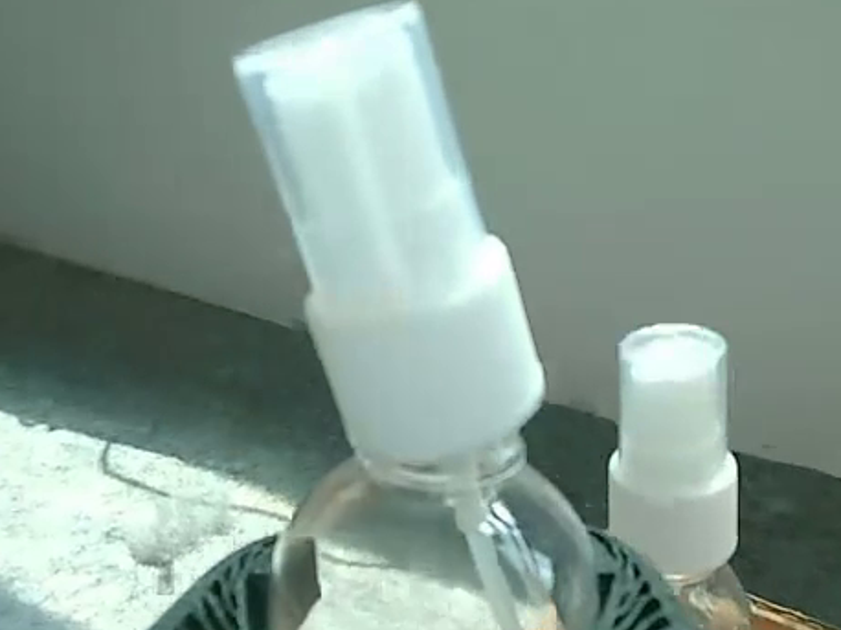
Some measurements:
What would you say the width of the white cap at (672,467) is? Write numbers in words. two centimetres
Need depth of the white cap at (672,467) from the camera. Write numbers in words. thirteen centimetres
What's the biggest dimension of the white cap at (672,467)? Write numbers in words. four centimetres
